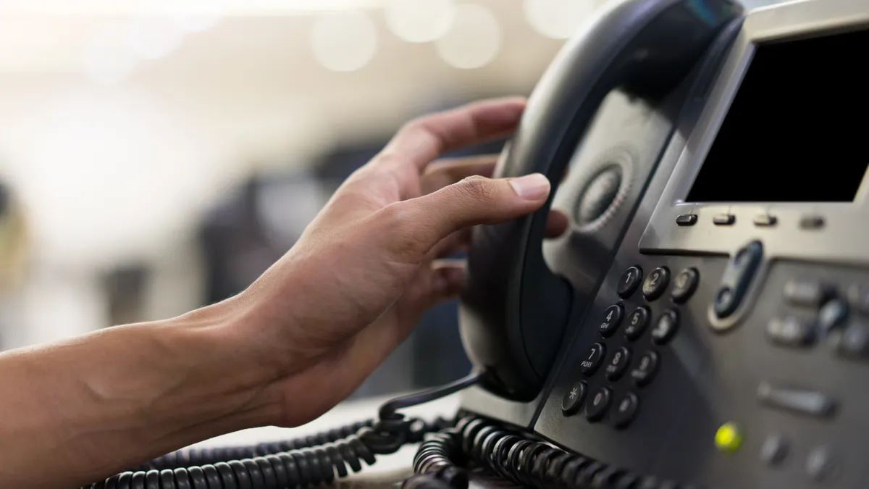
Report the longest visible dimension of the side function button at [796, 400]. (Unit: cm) approximately 2.9 centimetres
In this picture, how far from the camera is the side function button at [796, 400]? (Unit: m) approximately 0.444 metres
